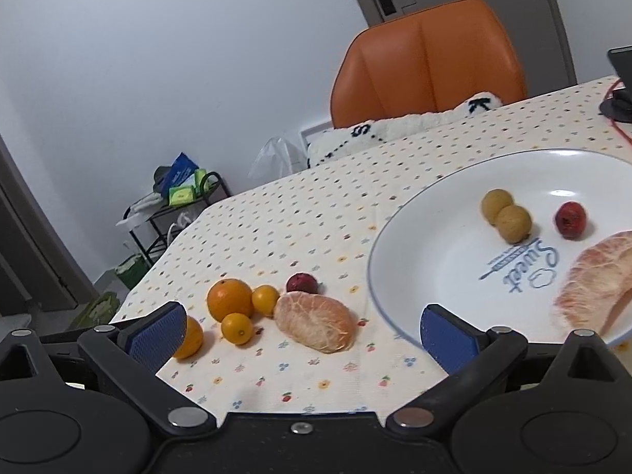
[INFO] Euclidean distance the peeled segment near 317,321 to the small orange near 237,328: 3 in.
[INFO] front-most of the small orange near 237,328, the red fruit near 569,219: The red fruit.
